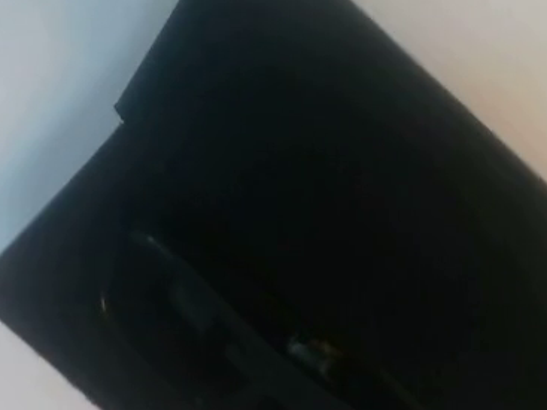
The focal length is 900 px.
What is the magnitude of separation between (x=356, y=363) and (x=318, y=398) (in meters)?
0.015

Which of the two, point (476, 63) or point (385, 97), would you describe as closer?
point (385, 97)

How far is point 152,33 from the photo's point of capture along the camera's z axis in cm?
31.7

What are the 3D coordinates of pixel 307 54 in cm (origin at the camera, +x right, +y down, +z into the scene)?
(0.9, -3.9, 23.9)

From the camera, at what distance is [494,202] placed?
0.228 metres

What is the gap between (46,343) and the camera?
0.269 meters

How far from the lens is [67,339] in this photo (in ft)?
0.881

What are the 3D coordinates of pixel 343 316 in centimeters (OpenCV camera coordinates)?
(2.0, 3.1, 25.2)

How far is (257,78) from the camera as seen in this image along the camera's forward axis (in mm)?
247

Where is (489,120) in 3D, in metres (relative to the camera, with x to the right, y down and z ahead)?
(0.071, -0.028, 0.296)

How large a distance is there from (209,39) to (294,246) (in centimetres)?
6.0

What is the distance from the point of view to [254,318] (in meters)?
0.260

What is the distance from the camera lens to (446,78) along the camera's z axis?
0.985ft

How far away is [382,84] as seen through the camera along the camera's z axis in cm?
23.3

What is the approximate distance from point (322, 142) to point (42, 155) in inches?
4.71

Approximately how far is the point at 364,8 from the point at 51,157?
4.63 inches

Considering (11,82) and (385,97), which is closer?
(385,97)

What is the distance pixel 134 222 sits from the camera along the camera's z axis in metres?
0.268

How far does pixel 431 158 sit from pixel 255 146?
50mm

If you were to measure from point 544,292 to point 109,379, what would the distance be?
0.127 meters
